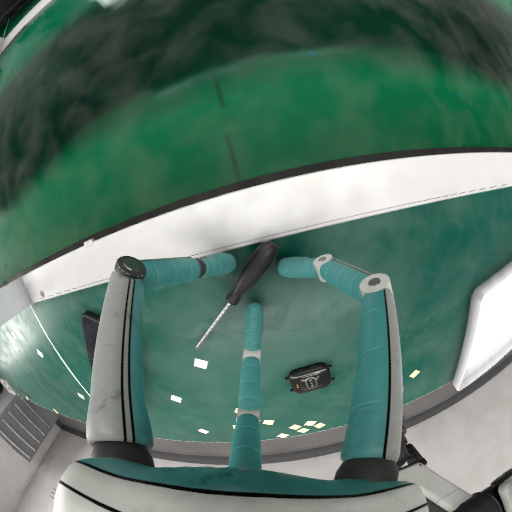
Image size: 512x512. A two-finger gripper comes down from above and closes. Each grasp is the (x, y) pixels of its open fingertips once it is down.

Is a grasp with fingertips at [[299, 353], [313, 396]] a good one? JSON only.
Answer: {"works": true}

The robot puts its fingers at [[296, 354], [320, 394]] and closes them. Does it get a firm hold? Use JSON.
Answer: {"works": true}

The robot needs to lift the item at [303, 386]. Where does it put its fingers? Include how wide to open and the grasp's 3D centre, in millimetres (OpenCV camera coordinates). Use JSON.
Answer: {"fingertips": [[302, 359], [315, 391]], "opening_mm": 60, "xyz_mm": [57, 129, 214]}

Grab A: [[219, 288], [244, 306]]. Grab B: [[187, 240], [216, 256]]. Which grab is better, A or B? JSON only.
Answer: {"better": "A", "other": "misses"}

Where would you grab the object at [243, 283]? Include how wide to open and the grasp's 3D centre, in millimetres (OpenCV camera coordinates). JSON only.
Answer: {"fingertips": [[219, 266], [266, 295]], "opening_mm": 45, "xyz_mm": [-10, 20, 180]}

